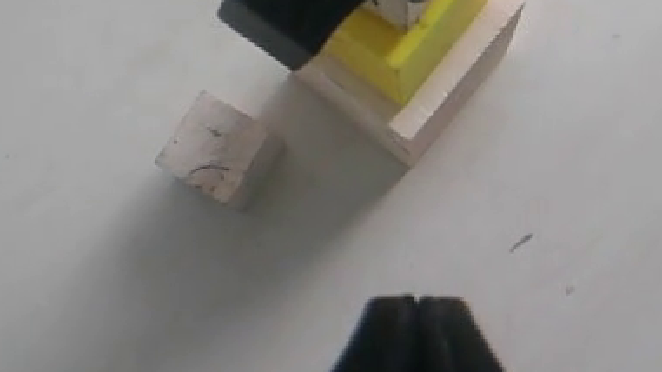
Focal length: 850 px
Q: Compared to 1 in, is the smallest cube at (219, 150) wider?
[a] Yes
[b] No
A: [a]
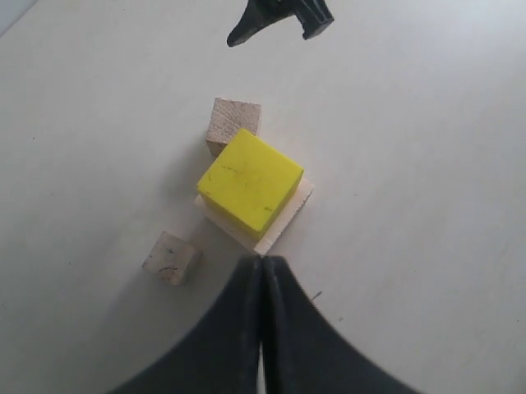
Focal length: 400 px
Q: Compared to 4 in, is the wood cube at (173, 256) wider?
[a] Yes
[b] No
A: [b]
